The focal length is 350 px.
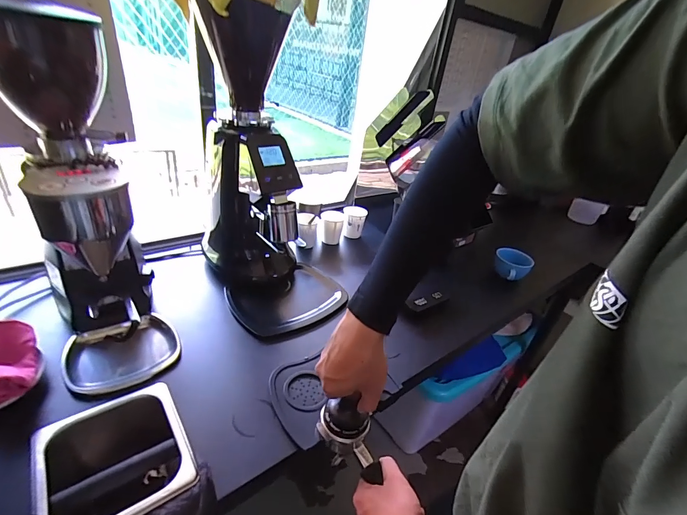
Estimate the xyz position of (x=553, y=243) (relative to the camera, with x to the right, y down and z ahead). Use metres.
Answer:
(0.655, -0.044, 1.089)

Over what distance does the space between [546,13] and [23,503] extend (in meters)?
2.23

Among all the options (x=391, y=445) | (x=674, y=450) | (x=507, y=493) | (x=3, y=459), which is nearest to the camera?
(x=674, y=450)

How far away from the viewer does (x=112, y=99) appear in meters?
0.65

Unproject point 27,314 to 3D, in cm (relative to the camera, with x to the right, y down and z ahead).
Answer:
(-55.8, 10.2, 60.7)

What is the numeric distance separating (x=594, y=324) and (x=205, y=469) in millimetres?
450

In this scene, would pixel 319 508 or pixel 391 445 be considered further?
pixel 391 445

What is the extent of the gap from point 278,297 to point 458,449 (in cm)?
121.9

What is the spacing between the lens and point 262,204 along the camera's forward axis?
69.0cm

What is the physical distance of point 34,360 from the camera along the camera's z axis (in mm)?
518

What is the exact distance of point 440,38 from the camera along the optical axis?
46.11 inches

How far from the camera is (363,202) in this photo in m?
1.35

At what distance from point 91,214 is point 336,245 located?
0.64 meters

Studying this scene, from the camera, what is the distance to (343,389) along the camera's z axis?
1.343 feet

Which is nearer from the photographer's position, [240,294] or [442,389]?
[240,294]

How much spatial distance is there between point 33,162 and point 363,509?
2.118 ft

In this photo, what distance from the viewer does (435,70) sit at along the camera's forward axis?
1.24 meters

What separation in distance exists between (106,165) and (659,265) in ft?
2.06

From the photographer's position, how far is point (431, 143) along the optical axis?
98.4 cm

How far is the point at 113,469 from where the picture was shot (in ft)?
1.41

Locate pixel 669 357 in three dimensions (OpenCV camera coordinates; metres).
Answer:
(0.173, 0.053, 0.185)

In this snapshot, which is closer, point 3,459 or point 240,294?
point 3,459

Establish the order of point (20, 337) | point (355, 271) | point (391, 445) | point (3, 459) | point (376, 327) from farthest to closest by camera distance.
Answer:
1. point (391, 445)
2. point (355, 271)
3. point (20, 337)
4. point (3, 459)
5. point (376, 327)
